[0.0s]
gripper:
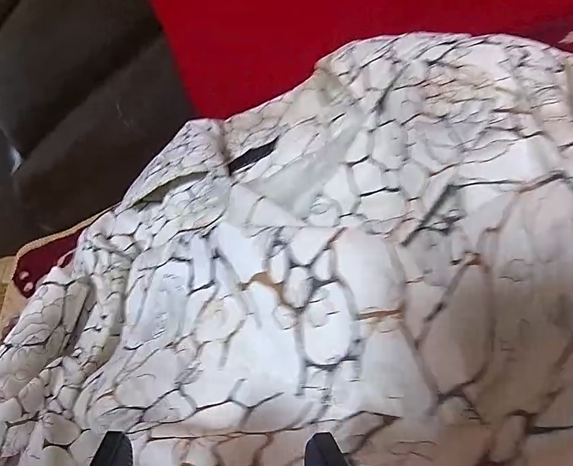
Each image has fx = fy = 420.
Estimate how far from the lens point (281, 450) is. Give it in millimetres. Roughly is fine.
151
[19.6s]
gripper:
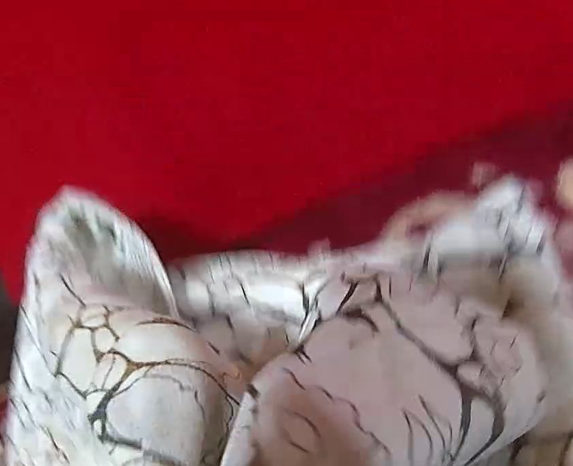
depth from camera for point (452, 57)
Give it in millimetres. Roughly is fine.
258
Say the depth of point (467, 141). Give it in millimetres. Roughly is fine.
261
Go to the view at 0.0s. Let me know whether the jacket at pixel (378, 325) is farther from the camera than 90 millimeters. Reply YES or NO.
YES
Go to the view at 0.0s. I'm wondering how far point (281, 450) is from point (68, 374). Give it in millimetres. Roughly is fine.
229
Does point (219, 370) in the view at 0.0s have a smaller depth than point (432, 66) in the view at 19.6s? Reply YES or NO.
YES
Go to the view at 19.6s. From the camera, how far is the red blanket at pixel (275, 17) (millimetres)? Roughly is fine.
265
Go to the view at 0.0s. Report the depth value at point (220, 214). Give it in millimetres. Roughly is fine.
304
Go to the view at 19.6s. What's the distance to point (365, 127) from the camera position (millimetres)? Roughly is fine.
278
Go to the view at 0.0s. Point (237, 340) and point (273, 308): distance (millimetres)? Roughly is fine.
28
